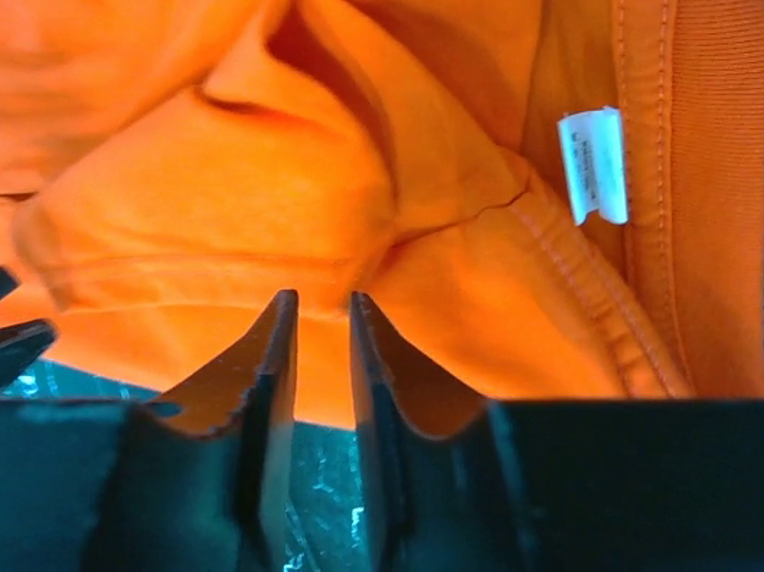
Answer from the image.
Looking at this frame, should the TCP go left to align with the small white neck label near [593, 133]? Reply YES or NO.
=> NO.
The orange shirt near [183, 104] sideways from the fingers: how far? Measure in mm. Count right as positive.
=> -42
How far ahead, along the approach direction, is the orange shirt near [183, 104] from the gripper fingers? Measure in mm.
=> 60
Looking down the gripper's axis, how far ahead of the tips is the small white neck label near [593, 133]? Measure in mm.
=> 20
